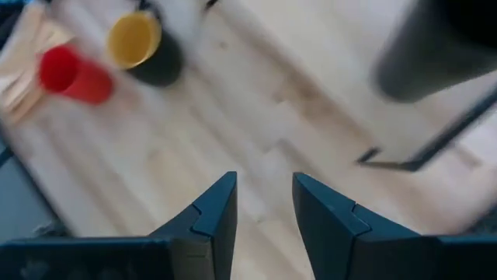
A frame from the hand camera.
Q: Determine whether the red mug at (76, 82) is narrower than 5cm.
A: No.
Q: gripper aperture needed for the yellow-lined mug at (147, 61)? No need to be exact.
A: 9cm.
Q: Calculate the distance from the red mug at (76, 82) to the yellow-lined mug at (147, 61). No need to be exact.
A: 13cm.
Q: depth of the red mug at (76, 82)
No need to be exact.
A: 40cm.
